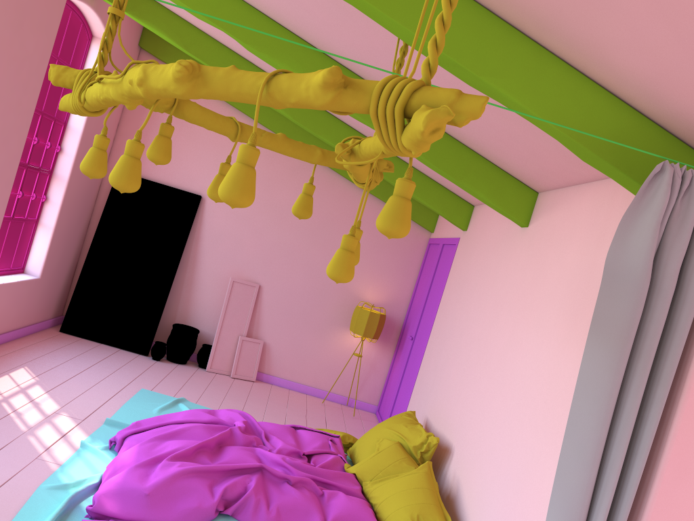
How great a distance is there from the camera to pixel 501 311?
4729 mm

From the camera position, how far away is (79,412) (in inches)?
210

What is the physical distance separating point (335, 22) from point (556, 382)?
2.59 meters

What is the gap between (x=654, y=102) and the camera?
2.54 m

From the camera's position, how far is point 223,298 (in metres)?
8.24

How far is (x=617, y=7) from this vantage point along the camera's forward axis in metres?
2.11

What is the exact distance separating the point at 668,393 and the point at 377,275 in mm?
5956

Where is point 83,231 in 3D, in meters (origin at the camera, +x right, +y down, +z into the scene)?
(-3.49, -0.47, 7.97)

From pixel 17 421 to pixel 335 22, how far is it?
389 centimetres

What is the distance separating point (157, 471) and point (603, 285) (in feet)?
9.65

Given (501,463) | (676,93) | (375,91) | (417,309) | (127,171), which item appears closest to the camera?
(375,91)

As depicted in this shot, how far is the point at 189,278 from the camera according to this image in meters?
8.20

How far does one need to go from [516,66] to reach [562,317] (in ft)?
5.46

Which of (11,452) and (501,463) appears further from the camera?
(11,452)

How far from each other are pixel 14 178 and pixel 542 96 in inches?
203

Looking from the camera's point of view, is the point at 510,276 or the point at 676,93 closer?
the point at 676,93

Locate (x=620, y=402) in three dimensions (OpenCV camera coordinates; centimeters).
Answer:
(113, 56, 248)

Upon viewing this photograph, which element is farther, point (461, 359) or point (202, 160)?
point (202, 160)

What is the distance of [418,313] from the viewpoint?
765 cm

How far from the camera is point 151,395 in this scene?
20.8 ft

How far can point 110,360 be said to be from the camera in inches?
281

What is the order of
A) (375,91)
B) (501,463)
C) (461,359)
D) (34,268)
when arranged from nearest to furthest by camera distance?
1. (375,91)
2. (501,463)
3. (461,359)
4. (34,268)

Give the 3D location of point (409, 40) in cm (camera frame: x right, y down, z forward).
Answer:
(28, -101, 268)
